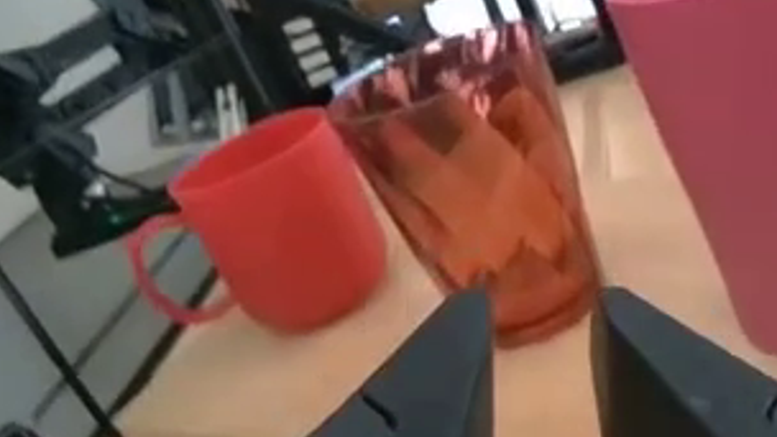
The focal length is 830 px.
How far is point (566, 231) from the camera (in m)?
0.335
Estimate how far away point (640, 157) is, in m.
0.558
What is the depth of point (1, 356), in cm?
298.9
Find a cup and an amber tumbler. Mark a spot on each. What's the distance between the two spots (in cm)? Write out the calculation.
Cup: pixel (272, 198), depth ≈ 39.1 cm
Amber tumbler: pixel (448, 121), depth ≈ 29.5 cm
Gap across the image ≈ 9.2 cm
Depth gap = 39.1 - 29.5 = 9.6 cm
Straight-line distance = √(gap across the image² + depth gap²) = √(9.2² + 9.6²) = 13.3 cm
